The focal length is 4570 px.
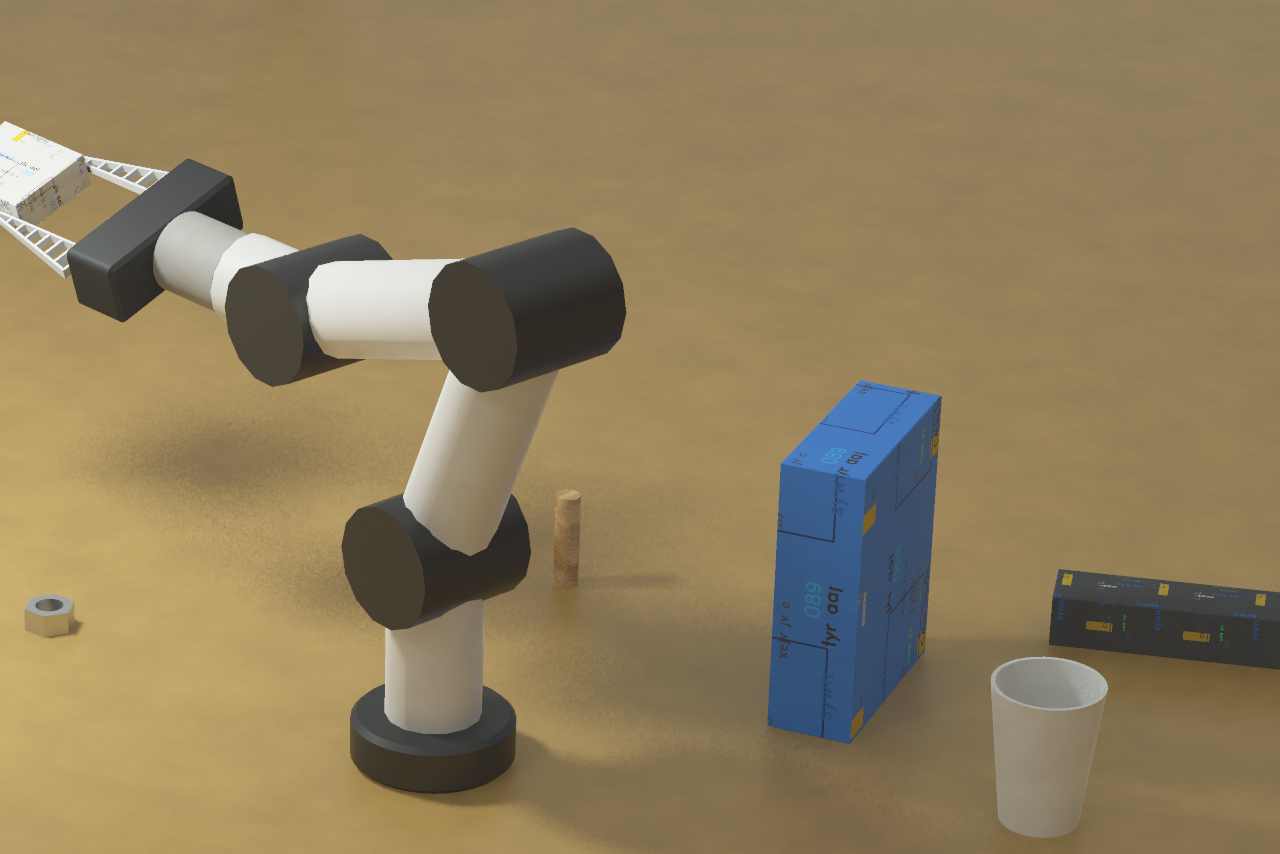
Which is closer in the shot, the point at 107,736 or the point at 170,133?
the point at 107,736

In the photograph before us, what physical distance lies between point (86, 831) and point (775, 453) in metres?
0.796

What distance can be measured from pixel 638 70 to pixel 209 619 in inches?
49.19

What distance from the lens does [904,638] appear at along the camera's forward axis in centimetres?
325.0

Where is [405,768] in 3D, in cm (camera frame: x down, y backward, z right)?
(23.0, -307.7, -15.8)

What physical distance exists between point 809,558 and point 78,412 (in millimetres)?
768

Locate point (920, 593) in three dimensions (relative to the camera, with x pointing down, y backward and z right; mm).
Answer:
(119, -3267, 201)

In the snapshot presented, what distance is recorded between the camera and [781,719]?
3.186 m

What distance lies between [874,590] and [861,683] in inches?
2.63

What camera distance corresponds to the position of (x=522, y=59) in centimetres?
444.0

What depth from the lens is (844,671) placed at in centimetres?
315.1

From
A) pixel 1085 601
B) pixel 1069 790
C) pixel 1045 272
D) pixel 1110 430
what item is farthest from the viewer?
pixel 1045 272

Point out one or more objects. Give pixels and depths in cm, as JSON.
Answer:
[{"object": "box", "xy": [853, 560], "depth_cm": 311.6}]

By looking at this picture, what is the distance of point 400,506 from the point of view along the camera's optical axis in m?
3.031

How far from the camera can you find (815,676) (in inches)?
124.49

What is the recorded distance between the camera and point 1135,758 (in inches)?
124.70

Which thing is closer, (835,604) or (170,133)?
(835,604)

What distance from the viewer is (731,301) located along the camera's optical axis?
12.788 feet
